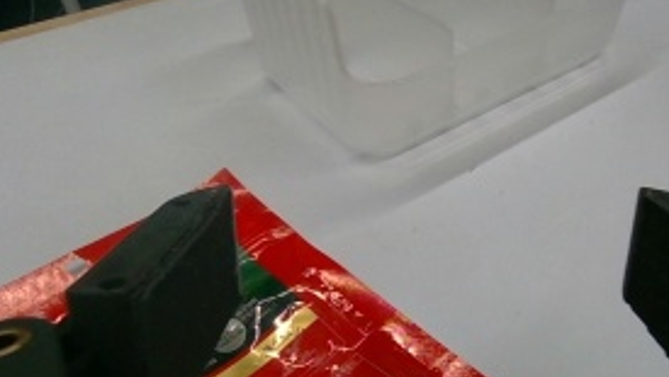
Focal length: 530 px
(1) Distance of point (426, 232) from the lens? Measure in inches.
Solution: Around 9.6 inches
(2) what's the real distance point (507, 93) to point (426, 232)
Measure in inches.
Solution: Around 4.7 inches
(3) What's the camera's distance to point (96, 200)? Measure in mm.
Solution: Around 277 millimeters
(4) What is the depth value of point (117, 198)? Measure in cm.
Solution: Around 27.6 centimeters
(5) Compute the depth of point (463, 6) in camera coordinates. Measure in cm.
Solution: Around 34.7 centimeters
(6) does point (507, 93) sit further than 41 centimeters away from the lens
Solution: Nope
